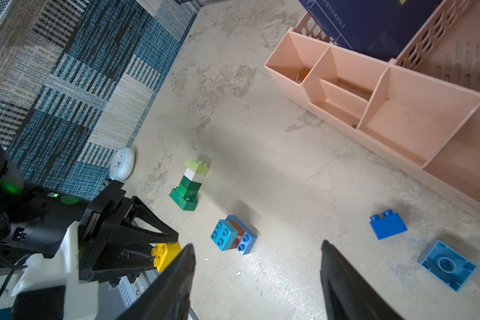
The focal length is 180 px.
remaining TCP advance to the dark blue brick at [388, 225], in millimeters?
The dark blue brick at [388, 225]: 96 mm.
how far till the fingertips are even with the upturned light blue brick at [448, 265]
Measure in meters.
0.063 m.
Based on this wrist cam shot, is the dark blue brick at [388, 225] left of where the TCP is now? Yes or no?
no
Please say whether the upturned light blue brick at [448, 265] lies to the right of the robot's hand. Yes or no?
yes
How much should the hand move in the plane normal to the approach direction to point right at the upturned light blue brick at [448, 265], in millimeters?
It's 197 mm to the right and 94 mm down.
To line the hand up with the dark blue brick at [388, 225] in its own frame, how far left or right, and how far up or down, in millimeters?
To line the gripper up with the dark blue brick at [388, 225] in its own frame, it should move 150 mm to the right and 77 mm down.
